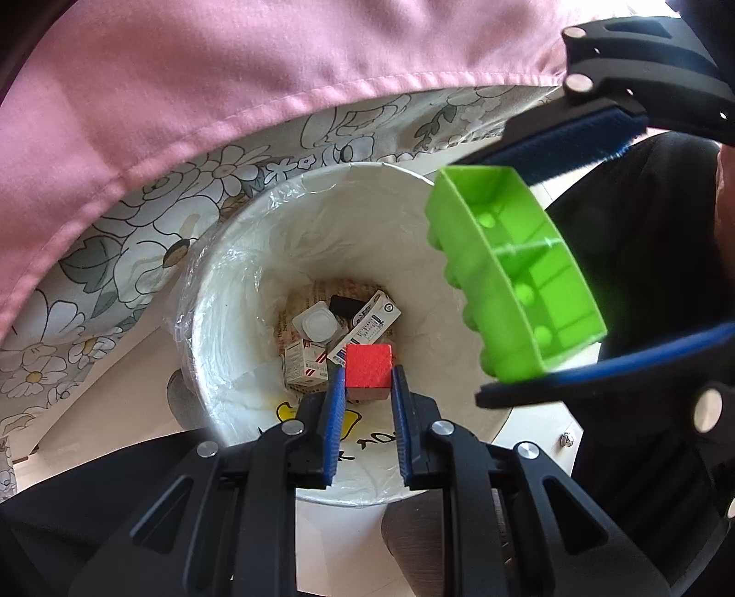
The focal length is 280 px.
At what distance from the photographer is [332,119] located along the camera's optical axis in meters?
0.120

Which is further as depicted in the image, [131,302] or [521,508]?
[131,302]

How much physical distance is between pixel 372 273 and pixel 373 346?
0.920ft

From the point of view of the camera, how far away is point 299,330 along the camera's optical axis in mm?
403

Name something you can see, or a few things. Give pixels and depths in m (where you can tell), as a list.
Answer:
- round white lid (317,324): 0.397 m
- pink bedspread (230,78)
- floral sheet (138,221): 0.103 m
- green brick (515,280)
- small red cube (369,368): 0.119 m

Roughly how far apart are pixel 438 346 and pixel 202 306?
9.81 inches

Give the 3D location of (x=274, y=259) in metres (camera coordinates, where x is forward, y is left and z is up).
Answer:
(0.251, 0.091, 0.043)

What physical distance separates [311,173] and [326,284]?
27.1cm

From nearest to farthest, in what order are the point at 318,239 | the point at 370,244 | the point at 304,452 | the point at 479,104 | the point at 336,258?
the point at 304,452 → the point at 479,104 → the point at 318,239 → the point at 370,244 → the point at 336,258

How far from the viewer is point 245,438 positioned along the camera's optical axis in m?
0.167

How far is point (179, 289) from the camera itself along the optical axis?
15.3 centimetres

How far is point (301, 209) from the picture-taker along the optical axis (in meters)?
0.212

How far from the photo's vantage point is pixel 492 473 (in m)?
0.061

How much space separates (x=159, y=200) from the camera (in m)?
0.108

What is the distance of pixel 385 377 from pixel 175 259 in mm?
154

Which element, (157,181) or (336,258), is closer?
(157,181)

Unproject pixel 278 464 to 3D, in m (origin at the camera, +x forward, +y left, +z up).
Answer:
(0.062, 0.024, -0.042)

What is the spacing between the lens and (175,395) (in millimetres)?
365
